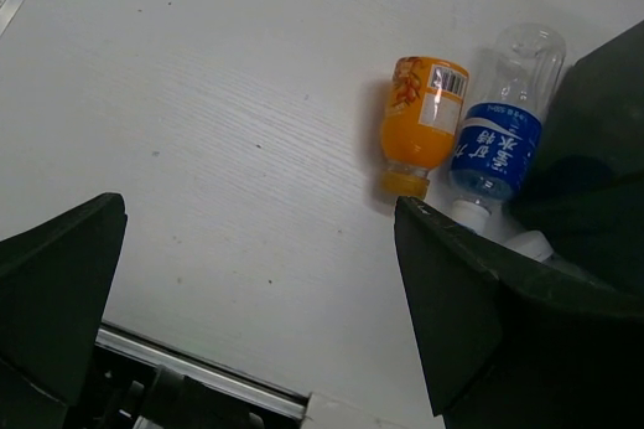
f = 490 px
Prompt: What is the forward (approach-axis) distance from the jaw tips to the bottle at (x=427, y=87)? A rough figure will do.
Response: 21 cm

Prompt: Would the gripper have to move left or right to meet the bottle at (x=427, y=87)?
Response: right

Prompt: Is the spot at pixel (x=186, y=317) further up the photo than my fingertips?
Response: no

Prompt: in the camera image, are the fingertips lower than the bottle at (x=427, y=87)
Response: yes

